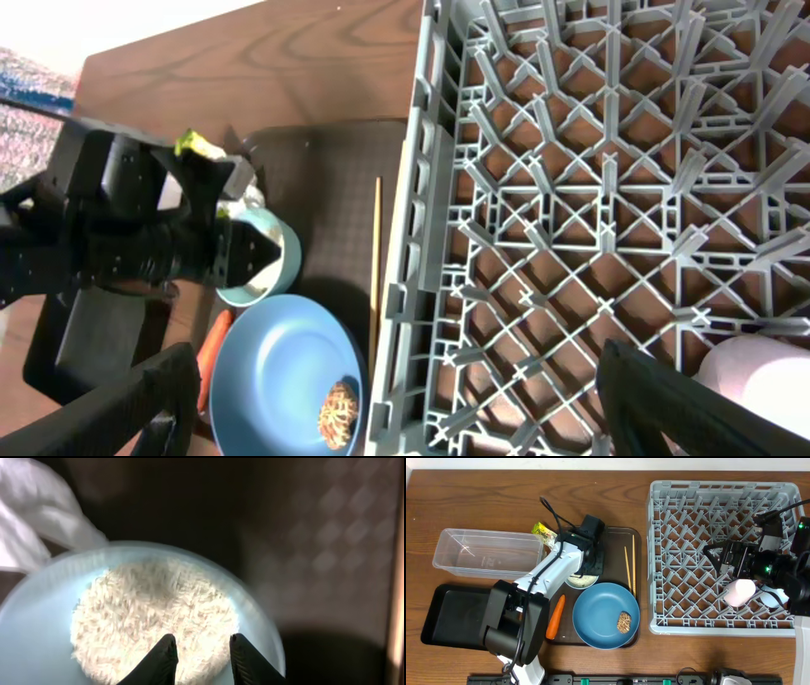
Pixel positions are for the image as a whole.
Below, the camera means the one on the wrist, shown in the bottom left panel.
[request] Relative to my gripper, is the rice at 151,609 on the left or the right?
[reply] left
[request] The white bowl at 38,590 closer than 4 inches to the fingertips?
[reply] yes
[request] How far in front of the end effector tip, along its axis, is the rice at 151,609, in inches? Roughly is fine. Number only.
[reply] 1
